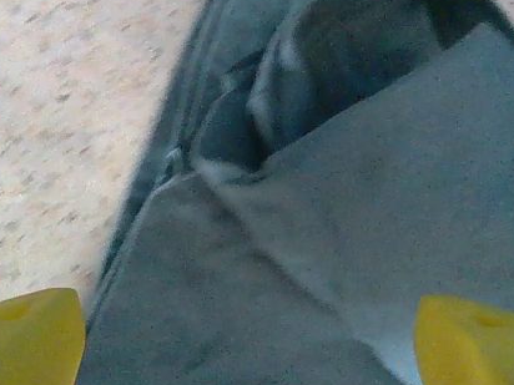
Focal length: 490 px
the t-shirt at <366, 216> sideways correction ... Right 1.4in.
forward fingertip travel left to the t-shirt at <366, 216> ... 2.2in.
